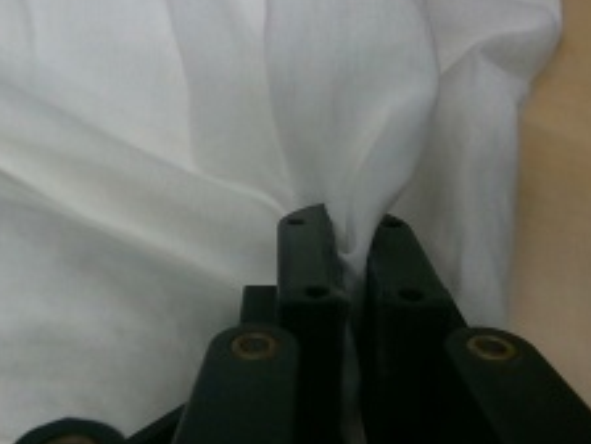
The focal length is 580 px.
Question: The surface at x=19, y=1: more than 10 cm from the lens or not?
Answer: Yes.

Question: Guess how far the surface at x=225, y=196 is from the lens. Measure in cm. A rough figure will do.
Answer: 16 cm.

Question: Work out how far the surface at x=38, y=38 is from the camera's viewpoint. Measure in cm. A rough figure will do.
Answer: 18 cm.

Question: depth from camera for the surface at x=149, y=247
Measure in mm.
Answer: 158 mm.

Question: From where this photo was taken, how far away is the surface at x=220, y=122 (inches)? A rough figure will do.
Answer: 6 in.

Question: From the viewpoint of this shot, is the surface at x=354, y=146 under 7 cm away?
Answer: No.

